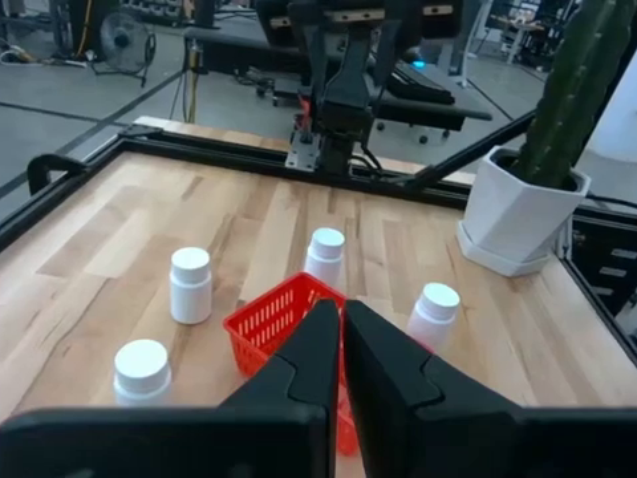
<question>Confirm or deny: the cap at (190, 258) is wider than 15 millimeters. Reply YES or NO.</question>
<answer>YES</answer>
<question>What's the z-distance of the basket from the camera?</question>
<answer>404 millimeters or so.</answer>
